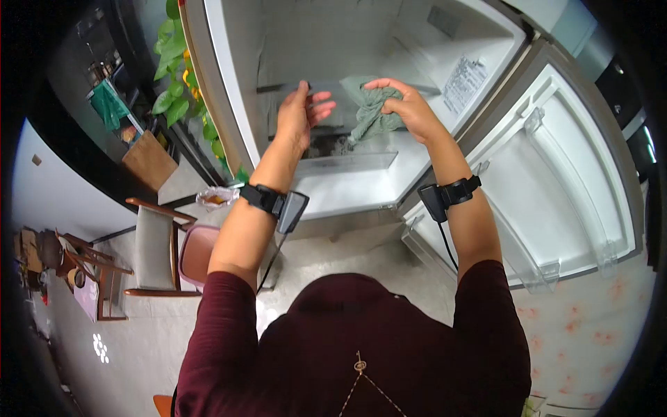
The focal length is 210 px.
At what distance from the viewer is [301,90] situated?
32.7 cm

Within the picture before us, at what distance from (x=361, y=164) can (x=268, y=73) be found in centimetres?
48.0

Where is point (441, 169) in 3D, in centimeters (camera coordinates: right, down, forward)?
(17.5, -8.0, 32.1)

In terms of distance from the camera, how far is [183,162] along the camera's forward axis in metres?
1.577

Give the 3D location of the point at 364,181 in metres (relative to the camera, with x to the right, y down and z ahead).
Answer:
(0.102, -0.136, 0.794)

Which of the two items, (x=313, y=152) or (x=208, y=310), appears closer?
(x=208, y=310)

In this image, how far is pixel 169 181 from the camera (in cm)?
145.3

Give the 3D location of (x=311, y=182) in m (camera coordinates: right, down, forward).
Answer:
(-0.092, -0.126, 0.768)

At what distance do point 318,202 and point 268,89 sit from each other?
0.478 meters

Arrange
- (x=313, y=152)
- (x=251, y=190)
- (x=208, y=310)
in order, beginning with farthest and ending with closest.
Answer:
(x=313, y=152) > (x=251, y=190) > (x=208, y=310)

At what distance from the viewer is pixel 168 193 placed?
4.553ft

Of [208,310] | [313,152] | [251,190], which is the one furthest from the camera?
[313,152]

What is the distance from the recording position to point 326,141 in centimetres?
80.7

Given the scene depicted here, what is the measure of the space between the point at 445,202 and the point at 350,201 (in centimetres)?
47.6

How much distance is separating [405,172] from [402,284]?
0.995m

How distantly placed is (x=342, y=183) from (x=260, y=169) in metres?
0.486

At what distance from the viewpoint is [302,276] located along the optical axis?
1382 millimetres

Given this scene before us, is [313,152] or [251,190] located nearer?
[251,190]

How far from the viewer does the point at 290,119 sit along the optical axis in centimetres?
32.0

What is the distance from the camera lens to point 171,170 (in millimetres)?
1557

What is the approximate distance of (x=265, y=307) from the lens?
1299 millimetres

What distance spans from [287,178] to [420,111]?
0.240 m
